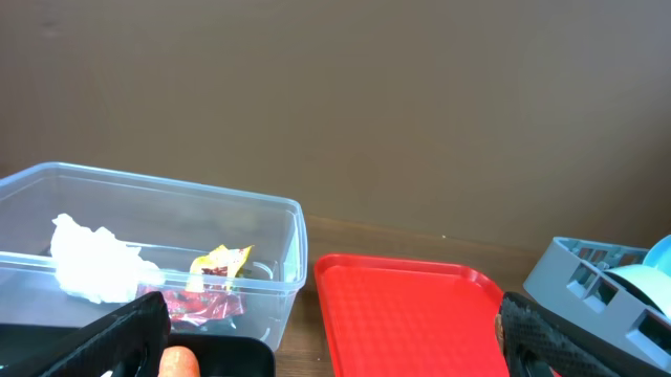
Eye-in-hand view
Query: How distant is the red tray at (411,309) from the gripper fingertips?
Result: 40.1 cm.
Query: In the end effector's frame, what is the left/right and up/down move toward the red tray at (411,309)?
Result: 10.3 cm right, then 27.6 cm down.
